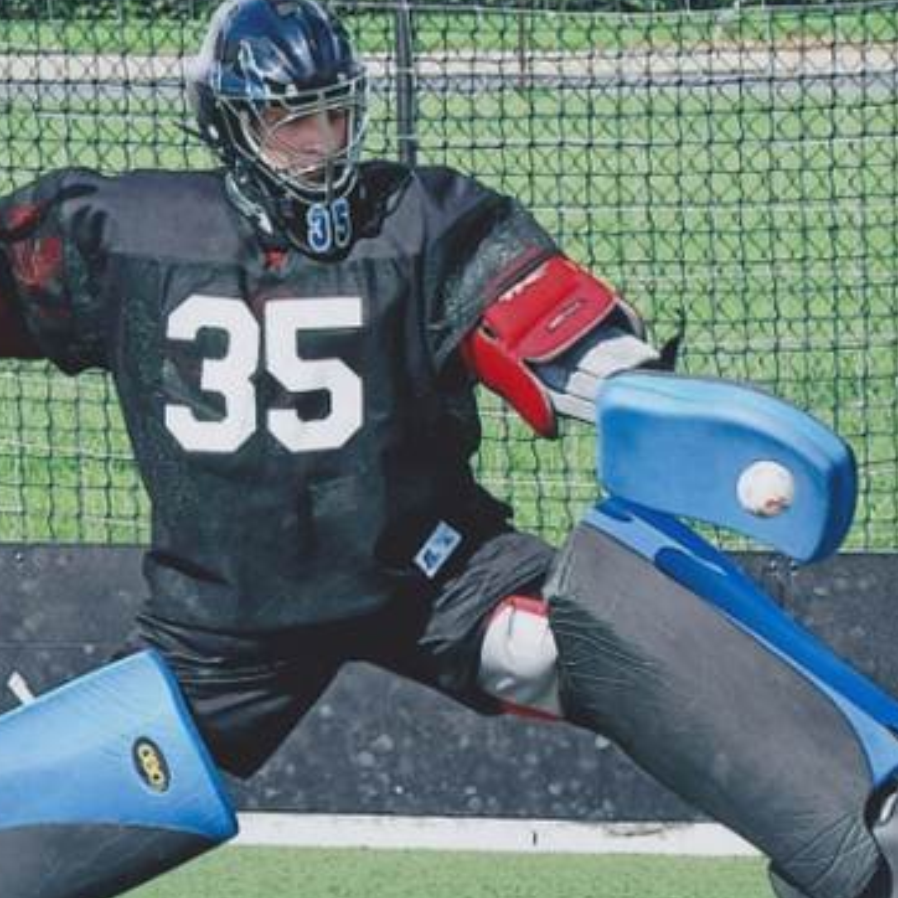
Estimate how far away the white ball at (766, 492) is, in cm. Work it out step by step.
Edges: (737, 488), (795, 488)
Real size: about 7.7 cm
Apparent size = 795 - 737 = 58 px
Focal length: about 6560 px
Depth = focal length * real size / apparent size = 6560 * 7.7 / 58 = 870.9 cm
